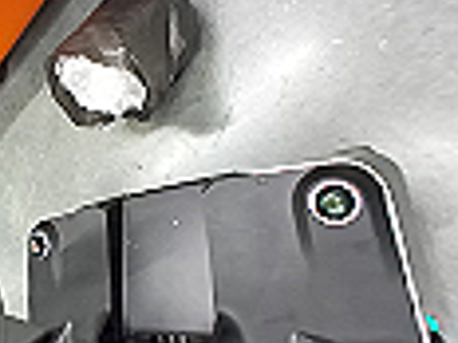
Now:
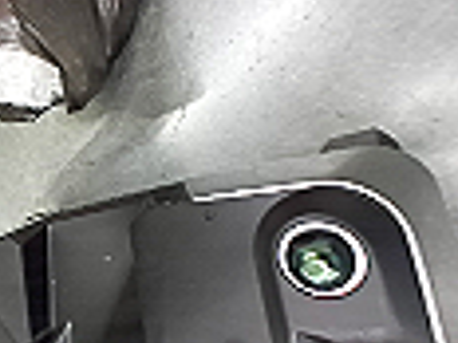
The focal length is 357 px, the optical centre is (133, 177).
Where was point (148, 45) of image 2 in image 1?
[197, 79]
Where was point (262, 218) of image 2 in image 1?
[297, 183]
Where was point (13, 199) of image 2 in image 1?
[62, 194]
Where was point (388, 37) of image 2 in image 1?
[376, 88]
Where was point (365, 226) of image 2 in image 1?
[359, 184]
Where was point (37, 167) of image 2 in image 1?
[89, 168]
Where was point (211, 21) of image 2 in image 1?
[249, 66]
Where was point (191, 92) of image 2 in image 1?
[230, 115]
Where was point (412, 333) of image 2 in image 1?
[383, 242]
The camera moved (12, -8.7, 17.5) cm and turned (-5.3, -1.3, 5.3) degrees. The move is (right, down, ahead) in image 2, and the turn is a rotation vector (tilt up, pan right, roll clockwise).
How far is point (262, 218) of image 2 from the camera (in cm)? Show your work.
In image 1: (297, 183)
Lens distortion: small
Without the rotation = (297, 183) rotated by (5.3, 1.3, -5.3) degrees = (306, 134)
Disparity in y = 134 - 218 = -84 px
Pixels from centre = 134 - 177 = -43 px
Depth = (focal length * move down - pixels from centre * move ahead) / disparity = (357 * (-8.7) - (-43) * 17.5) / (-84) = (-3105.9 - (-752.5)) / (-84) = -2353.4 / (-84) = 28.0 cm
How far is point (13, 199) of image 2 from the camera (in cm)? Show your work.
In image 1: (62, 194)
Lens distortion: small
Without the rotation = (62, 194) rotated by (5.3, 1.3, -5.3) degrees = (71, 167)
Disparity in x = 71 - 13 = 58 px
Pixels from centre = 71 - 133 = -62 px
Depth = (focal length * move right - pixels from centre * move ahead) / disparity = (357 * 12 - (-62) * 17.5) / 58 = (4284 - (-1085)) / 58 = 5369 / 58 = 92.6 cm
